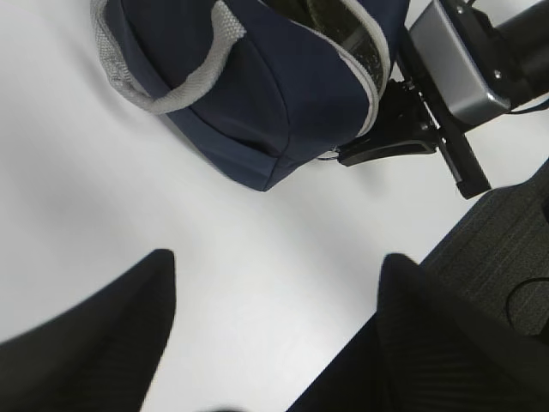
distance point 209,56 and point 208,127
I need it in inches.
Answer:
3.2 in.
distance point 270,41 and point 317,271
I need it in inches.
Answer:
8.7 in.
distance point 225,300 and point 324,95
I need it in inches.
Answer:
8.1 in.
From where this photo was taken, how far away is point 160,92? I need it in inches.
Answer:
11.7 in.
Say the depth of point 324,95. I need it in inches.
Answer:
8.7 in.
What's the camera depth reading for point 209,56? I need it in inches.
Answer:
8.5 in.
